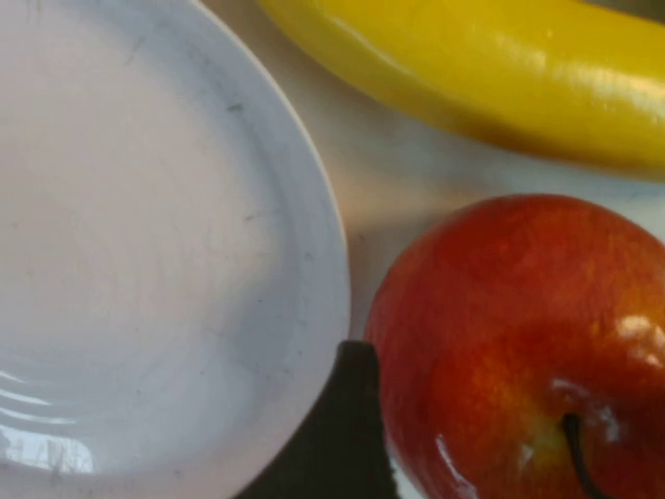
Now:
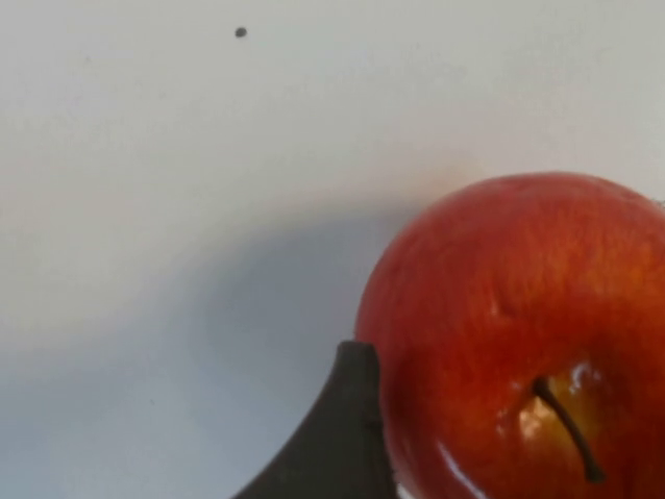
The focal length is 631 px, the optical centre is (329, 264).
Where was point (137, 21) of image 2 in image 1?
out of view
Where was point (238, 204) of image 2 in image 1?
out of view
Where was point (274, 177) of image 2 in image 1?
out of view
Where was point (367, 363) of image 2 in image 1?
on the gripper
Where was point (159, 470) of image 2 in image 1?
out of view
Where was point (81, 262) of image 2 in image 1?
out of view
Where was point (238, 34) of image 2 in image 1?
out of view
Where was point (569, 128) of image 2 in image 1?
out of view
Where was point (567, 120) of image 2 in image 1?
out of view
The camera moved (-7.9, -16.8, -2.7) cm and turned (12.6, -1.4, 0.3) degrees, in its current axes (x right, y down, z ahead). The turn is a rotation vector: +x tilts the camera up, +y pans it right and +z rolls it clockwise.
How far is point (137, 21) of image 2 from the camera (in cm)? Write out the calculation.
In image 1: out of view, so can't triangulate
Depth ≈ 18.3 cm
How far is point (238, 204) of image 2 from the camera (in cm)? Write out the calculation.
In image 1: out of view, so can't triangulate
Depth ≈ 18.8 cm
